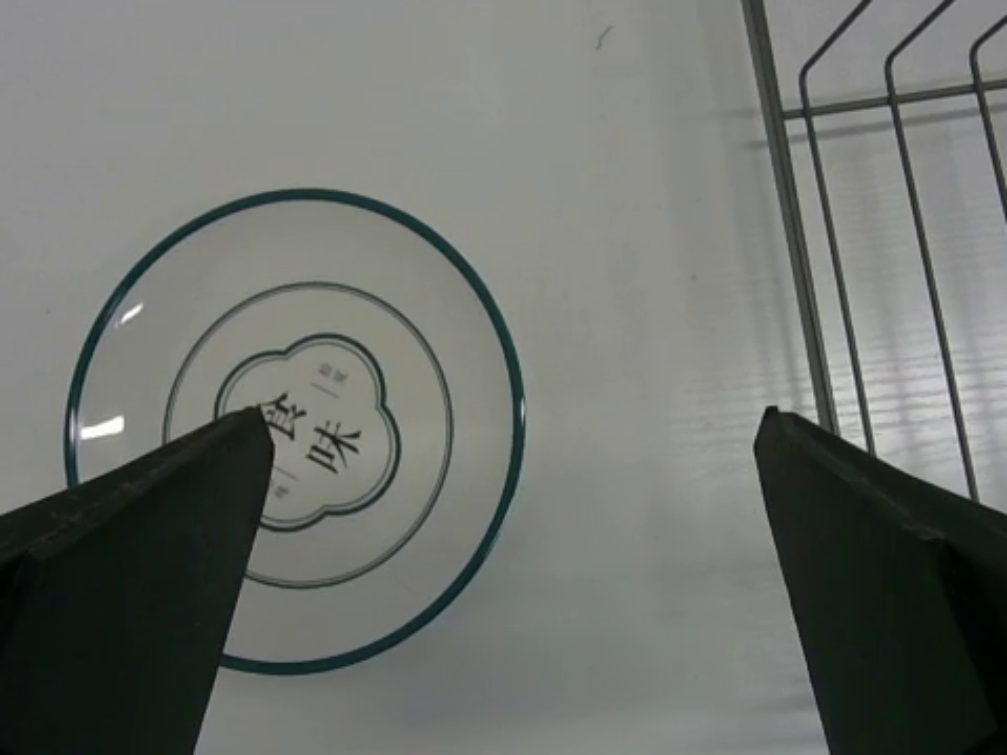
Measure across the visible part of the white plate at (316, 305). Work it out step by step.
Actual size ≈ 18.2 cm
Opposite edges: (158, 244), (457, 592)
Size in pixels = sqrt((457 - 158)^2 + (592 - 244)^2) = 459 px
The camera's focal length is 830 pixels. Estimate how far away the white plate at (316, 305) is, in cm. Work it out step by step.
Distance from the camera = focal length * actual size / size in pixels = 830 * 18.2 / 459 = 32.9 cm
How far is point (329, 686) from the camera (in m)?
0.303
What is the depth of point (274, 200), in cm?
32.7
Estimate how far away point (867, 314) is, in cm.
30.1
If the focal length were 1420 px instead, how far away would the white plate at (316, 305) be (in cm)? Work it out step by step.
Distance from the camera = focal length * actual size / size in pixels = 1420 * 18.2 / 459 = 56.3 cm
